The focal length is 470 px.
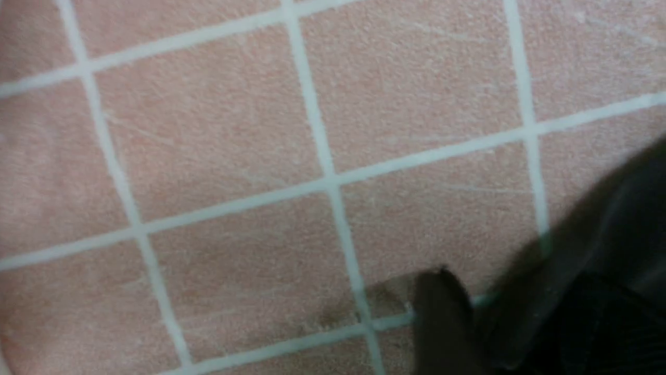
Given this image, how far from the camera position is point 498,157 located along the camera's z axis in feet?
0.341

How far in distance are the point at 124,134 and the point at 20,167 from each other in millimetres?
24

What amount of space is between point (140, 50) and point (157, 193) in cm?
3.0

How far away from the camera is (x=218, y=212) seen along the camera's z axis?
10.5 centimetres

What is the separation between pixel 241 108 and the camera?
3.95 inches

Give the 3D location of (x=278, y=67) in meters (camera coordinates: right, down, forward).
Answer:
(-0.012, -0.026, 0.099)

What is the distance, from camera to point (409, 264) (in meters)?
0.109

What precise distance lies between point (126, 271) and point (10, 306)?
0.095 feet

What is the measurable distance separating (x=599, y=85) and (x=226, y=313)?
0.319ft

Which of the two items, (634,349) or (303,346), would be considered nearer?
(634,349)

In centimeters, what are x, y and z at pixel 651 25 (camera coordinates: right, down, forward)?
(6.6, -3.5, 9.8)

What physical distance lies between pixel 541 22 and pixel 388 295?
68 millimetres

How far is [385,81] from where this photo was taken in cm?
10.0

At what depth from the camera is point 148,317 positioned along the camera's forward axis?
0.111 meters

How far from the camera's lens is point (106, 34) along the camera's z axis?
97mm

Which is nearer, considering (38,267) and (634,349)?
(634,349)

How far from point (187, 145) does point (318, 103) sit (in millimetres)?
30

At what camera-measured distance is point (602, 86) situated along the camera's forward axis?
0.331ft

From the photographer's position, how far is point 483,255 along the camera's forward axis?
10.9cm

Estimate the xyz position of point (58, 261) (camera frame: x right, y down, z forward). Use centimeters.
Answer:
(-6.3, 1.6, 10.7)
